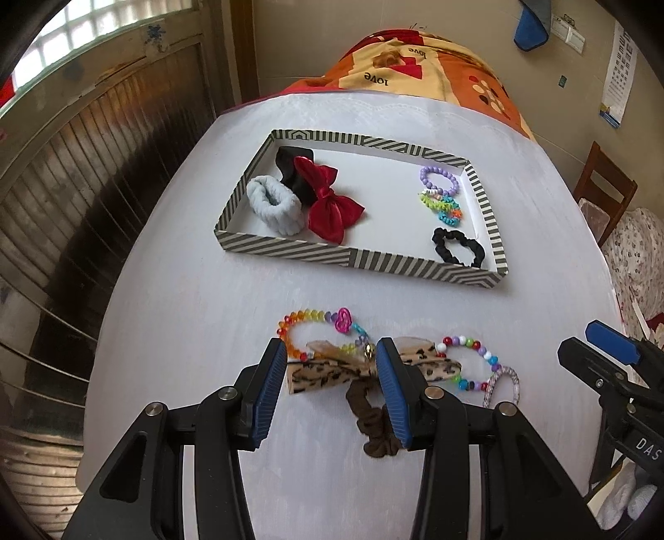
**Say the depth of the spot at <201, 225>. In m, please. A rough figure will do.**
0.30 metres.

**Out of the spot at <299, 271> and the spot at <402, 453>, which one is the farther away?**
The spot at <299, 271>.

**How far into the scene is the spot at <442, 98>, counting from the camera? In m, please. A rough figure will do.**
0.40 metres.

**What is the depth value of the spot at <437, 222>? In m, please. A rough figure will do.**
0.32 metres.

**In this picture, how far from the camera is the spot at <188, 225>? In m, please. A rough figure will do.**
0.30 metres.

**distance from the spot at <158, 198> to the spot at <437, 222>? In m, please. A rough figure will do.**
0.53 metres.

